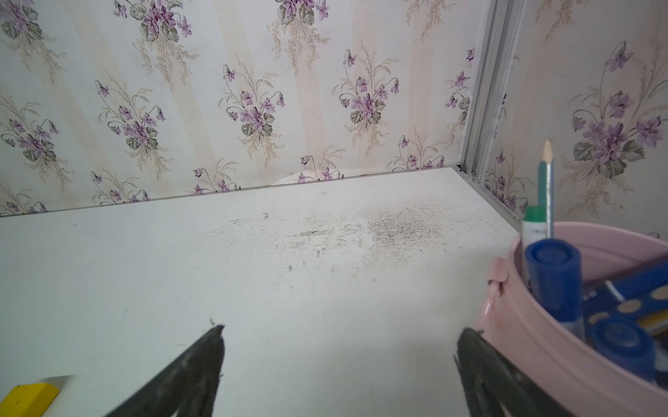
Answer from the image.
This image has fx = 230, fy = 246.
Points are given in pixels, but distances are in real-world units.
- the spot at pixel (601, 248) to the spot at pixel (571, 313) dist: 0.086 meters.
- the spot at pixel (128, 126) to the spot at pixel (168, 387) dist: 0.577 meters.
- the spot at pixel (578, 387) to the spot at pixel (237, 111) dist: 0.530 meters.
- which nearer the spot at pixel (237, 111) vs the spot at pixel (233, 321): The spot at pixel (233, 321).
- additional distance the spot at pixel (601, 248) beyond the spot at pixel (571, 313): 0.048 meters.
